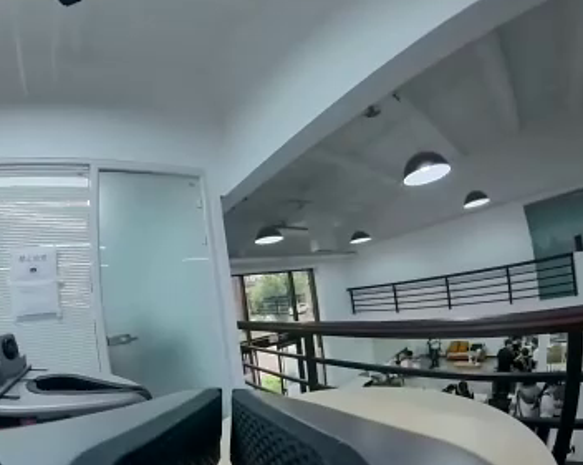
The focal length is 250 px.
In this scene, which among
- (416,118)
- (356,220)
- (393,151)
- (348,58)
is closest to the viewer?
(348,58)

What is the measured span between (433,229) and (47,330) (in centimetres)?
778.1

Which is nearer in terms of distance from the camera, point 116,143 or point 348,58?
point 348,58

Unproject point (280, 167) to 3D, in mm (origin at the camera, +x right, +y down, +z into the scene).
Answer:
(-77, -519, 2028)

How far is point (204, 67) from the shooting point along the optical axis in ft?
7.91

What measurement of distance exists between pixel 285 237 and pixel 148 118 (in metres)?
3.94

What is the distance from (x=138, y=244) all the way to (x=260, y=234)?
303.2 centimetres

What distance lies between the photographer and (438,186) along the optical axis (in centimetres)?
635.0

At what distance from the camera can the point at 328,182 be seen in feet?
19.45

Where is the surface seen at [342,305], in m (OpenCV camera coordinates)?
(1.743, 2.386, 8.268)

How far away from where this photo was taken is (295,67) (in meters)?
1.65

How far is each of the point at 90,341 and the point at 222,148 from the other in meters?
2.10

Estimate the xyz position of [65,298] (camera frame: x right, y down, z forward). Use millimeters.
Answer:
(-1507, 408, 1213)

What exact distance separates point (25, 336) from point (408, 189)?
25.919 feet

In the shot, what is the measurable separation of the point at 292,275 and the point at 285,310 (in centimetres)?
107.5

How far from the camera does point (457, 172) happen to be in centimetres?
594.8

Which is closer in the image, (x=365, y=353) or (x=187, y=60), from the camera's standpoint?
(x=187, y=60)

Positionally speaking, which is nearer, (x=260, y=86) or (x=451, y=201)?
(x=260, y=86)

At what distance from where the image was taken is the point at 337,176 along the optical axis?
566.7 centimetres

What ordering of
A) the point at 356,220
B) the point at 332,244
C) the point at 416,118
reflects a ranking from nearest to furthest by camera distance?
the point at 416,118 < the point at 332,244 < the point at 356,220

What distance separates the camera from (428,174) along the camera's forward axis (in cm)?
268.5

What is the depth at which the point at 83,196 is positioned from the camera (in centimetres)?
148.8

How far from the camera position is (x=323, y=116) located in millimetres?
1509
